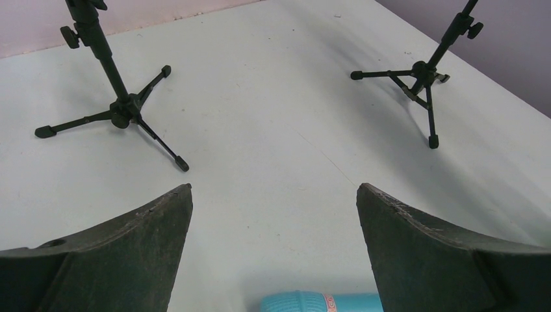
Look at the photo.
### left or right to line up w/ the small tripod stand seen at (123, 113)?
left

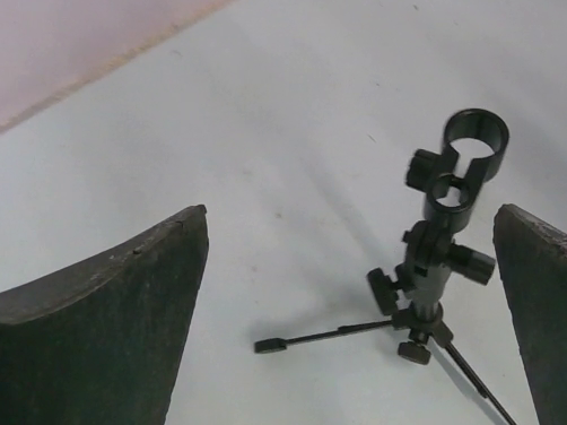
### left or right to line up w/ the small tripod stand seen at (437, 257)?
right

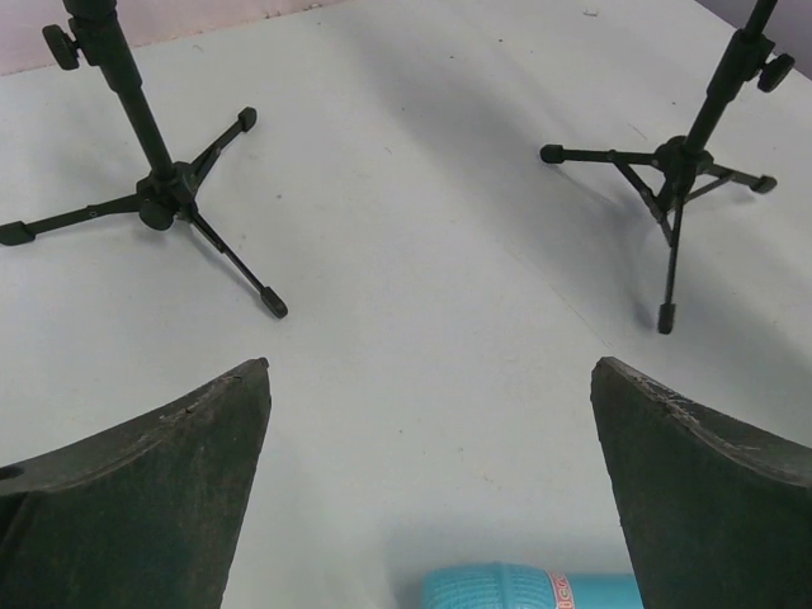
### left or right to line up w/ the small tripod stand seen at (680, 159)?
right

